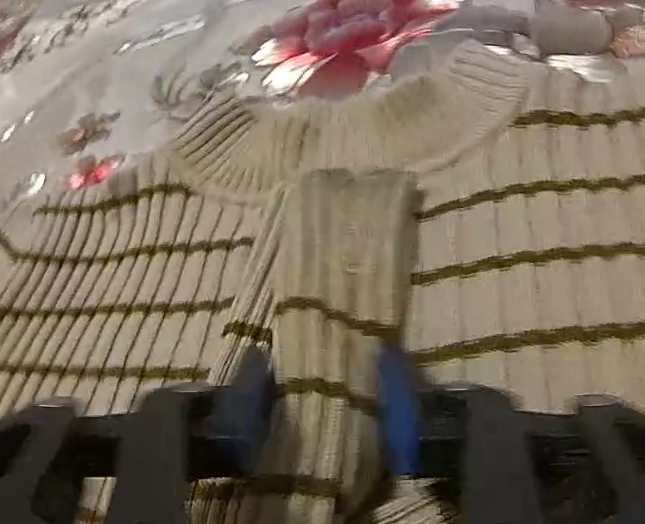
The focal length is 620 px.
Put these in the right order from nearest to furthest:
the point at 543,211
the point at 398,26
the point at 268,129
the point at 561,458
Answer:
the point at 561,458 < the point at 543,211 < the point at 268,129 < the point at 398,26

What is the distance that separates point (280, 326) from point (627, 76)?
155 millimetres

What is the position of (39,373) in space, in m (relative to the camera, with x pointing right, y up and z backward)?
(-0.107, -0.044, -0.218)

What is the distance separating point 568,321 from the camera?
0.509 feet

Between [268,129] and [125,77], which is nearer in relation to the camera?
[268,129]

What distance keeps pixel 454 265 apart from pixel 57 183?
0.233 metres

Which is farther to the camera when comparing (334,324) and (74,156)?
(74,156)

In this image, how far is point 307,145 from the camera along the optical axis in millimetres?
245

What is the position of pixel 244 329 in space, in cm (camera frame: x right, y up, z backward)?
(-2.4, -2.1, -19.2)

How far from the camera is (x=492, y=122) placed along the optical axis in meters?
0.213

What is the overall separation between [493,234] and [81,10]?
45.1cm

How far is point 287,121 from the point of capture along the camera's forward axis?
0.259m

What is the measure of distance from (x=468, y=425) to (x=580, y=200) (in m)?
0.115

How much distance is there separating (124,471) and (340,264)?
10.3 cm

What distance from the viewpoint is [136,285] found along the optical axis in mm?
231

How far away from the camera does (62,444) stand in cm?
7.8

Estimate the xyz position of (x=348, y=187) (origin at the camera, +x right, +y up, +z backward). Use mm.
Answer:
(8, 23, -195)

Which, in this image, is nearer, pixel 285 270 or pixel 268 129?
pixel 285 270

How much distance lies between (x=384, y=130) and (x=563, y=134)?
0.227 feet

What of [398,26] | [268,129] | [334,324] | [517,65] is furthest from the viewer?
[398,26]

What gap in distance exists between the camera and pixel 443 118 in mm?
225

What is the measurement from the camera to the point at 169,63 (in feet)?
1.194

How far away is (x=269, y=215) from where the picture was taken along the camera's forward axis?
227 millimetres
